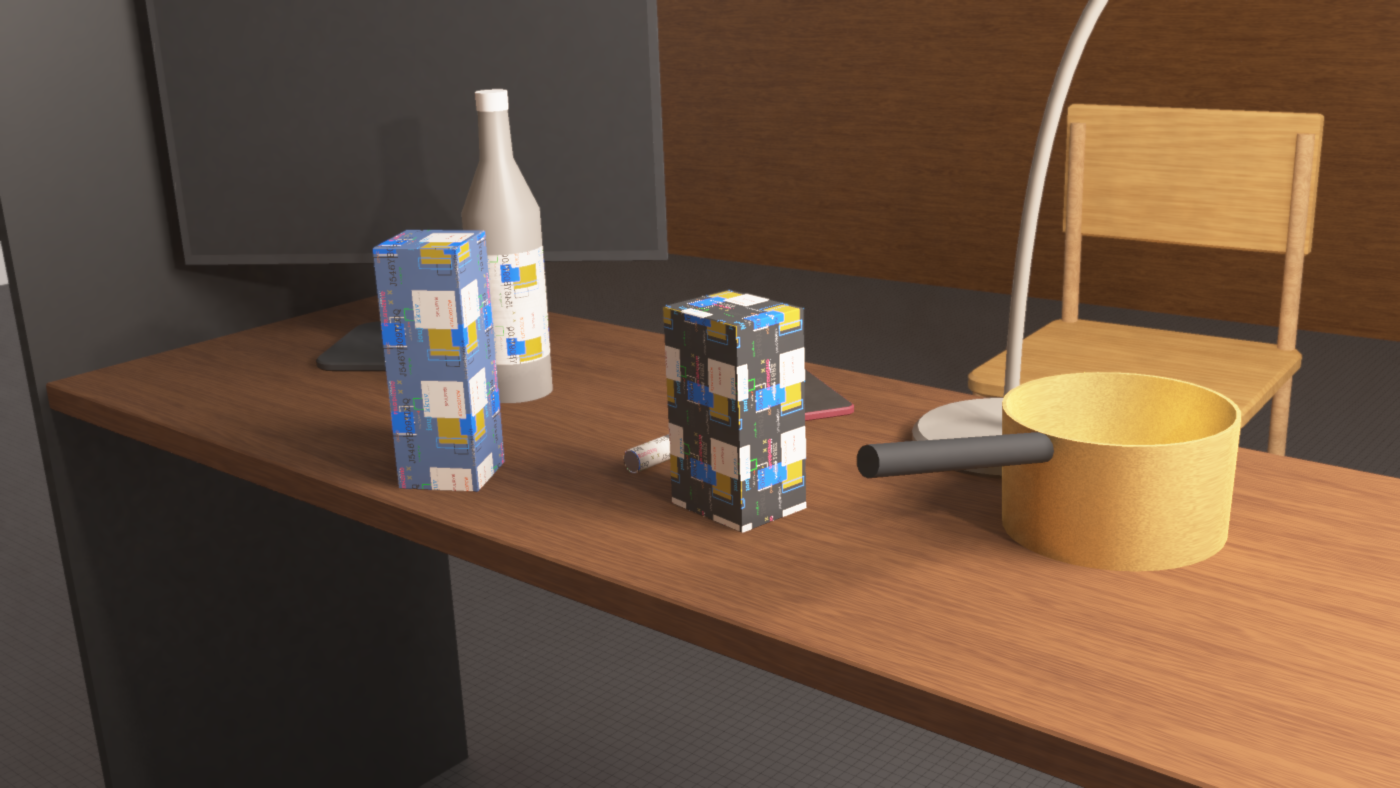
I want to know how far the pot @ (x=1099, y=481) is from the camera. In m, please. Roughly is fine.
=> 1.0 m
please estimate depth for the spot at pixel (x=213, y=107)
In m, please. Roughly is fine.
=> 1.6 m
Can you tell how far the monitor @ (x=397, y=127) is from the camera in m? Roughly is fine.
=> 1.5 m
